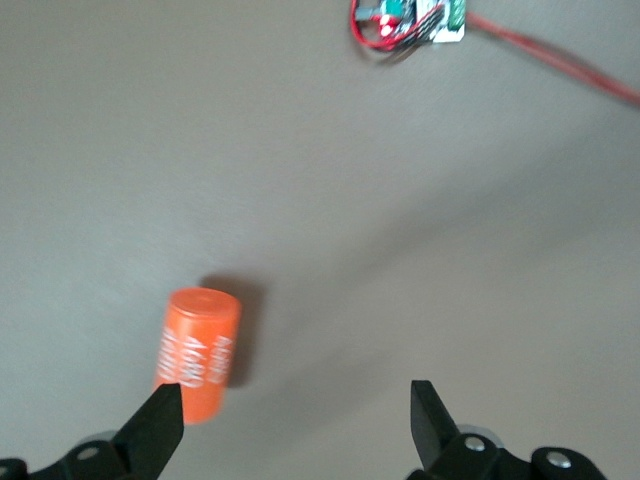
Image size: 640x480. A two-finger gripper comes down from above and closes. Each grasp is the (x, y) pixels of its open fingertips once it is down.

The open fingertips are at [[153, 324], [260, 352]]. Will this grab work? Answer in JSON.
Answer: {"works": true}

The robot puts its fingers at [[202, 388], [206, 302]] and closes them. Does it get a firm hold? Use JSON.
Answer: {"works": false, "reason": "too_narrow"}

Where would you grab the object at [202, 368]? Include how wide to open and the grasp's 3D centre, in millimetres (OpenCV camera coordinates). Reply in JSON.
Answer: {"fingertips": [[160, 336], [249, 356]], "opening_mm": 66, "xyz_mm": [-84, 72, 273]}

